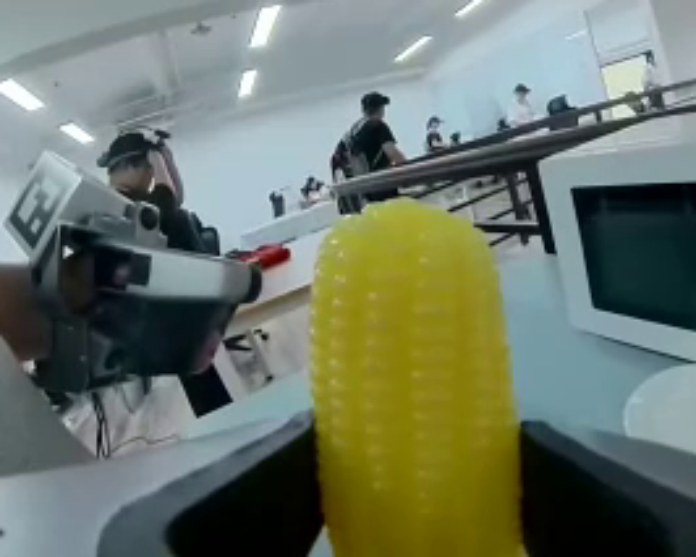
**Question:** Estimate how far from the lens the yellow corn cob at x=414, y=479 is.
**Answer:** 3.8 in from the camera.

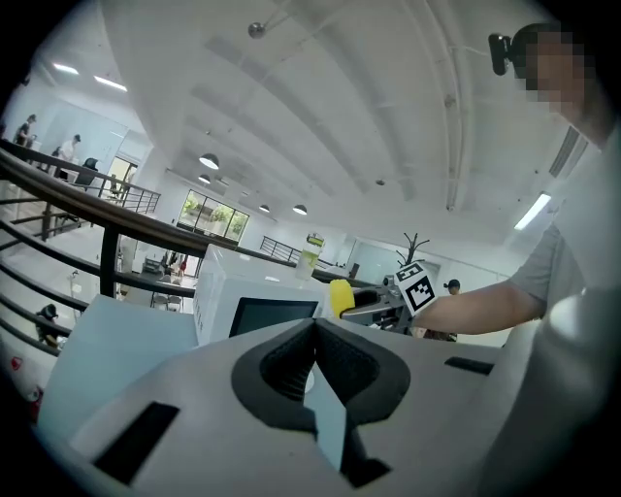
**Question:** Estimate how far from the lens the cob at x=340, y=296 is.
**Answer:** 10.7 in from the camera.

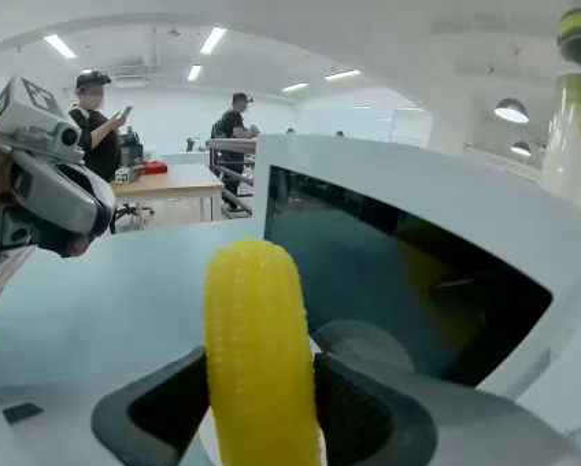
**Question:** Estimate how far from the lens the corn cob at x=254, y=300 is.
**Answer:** 3.1 in from the camera.

